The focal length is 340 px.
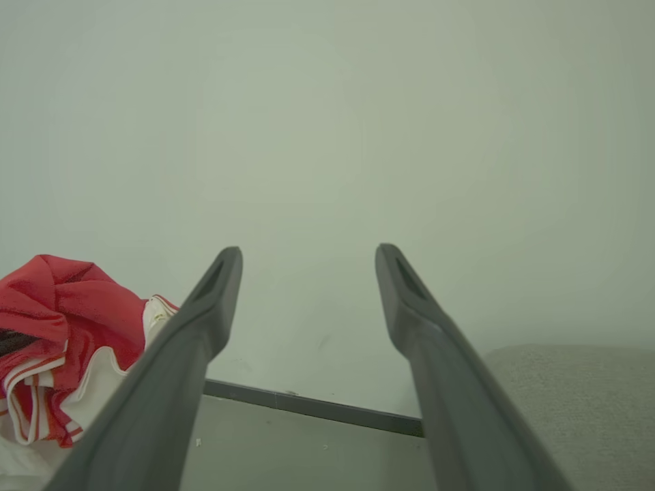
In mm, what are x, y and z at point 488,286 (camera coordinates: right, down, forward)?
(226, 57, 499)

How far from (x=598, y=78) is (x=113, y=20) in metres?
0.61

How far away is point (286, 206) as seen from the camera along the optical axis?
511 millimetres

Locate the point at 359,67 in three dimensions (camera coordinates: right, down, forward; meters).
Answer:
(0.040, -0.219, 0.413)

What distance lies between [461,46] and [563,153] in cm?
17.0

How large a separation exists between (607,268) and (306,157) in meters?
0.41

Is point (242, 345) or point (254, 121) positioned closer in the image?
point (254, 121)

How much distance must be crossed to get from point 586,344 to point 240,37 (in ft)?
2.08

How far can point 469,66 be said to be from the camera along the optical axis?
392mm

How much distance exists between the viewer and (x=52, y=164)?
1.838 feet

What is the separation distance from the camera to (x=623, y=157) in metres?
0.40

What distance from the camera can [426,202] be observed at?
0.47 m

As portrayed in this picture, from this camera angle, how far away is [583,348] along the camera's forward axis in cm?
39.8

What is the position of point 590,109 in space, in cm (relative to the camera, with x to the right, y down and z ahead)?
(28.6, -14.8, 38.4)

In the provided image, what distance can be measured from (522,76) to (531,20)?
5.5 cm

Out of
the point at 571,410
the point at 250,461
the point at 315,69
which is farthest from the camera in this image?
the point at 250,461

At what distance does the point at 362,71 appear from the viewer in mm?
415

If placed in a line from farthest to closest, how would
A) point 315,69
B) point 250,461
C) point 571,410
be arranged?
point 250,461 → point 315,69 → point 571,410

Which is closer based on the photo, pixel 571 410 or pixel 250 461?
pixel 571 410

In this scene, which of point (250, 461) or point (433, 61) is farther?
point (250, 461)

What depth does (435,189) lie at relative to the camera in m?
0.46

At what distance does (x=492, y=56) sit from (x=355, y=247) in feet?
0.94

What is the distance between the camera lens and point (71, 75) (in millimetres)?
481
